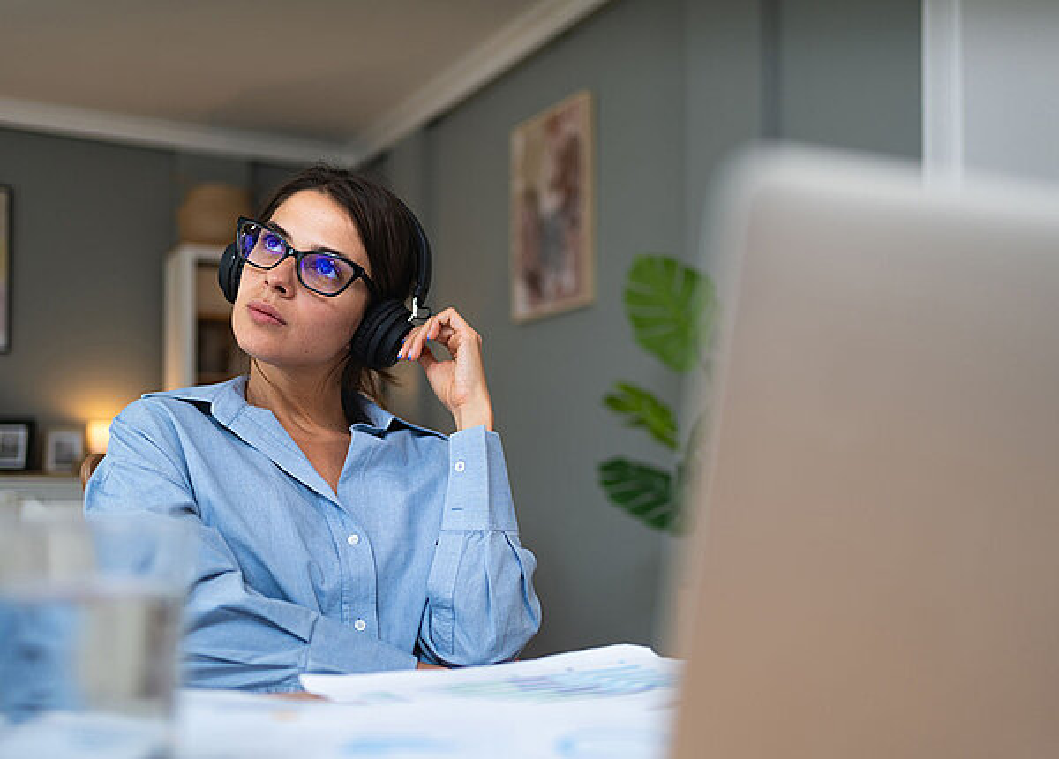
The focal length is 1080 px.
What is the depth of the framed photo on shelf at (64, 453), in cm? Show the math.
Opposite edges: (64, 427), (64, 474)
Actual span ≈ 22.9 cm
Apparent span = 474 − 427 = 47 px
Depth = focal length × actual span / apparent span = 1080 × 22.9 / 47 = 526.2 cm
